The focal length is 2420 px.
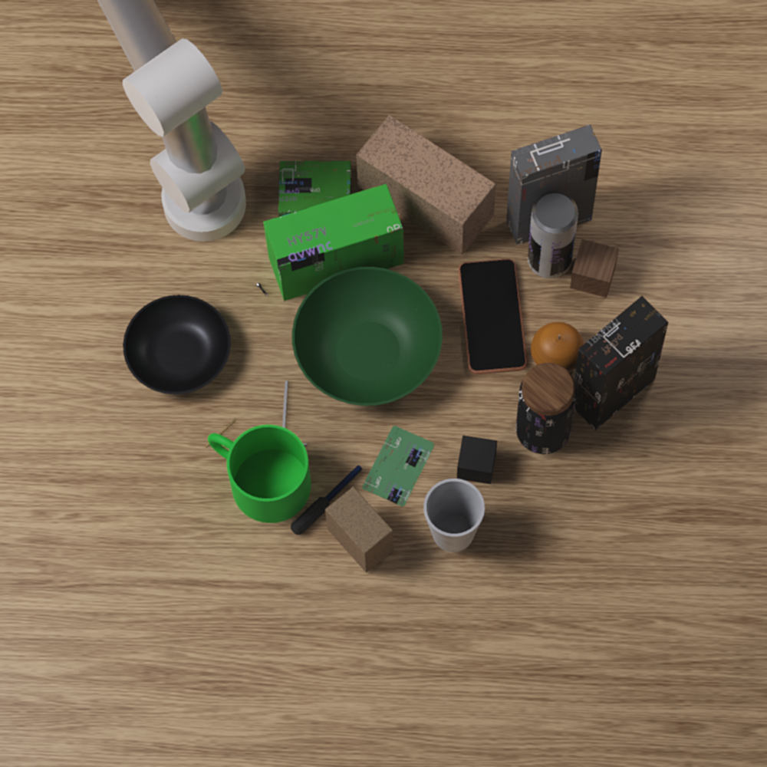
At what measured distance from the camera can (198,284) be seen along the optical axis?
2.888 m

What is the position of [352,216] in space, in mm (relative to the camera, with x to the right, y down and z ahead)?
(-36, -193, 2807)

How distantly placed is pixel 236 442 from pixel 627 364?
0.448 meters

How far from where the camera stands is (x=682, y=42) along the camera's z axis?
9.839 feet

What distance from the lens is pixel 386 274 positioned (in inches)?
111.73

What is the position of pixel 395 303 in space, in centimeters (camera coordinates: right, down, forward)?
(1.4, -9.4, 285.5)

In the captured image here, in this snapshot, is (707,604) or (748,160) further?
(748,160)

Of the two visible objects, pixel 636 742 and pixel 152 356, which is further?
pixel 152 356

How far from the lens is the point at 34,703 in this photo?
2.703 meters

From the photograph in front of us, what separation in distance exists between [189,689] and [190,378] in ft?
1.219

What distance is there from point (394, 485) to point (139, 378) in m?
0.321

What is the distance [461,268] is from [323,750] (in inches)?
23.64

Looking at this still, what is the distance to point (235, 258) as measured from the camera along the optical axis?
2900 mm

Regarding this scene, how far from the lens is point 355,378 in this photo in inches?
111.67

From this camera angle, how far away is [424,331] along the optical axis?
283.5 centimetres

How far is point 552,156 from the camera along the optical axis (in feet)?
8.982
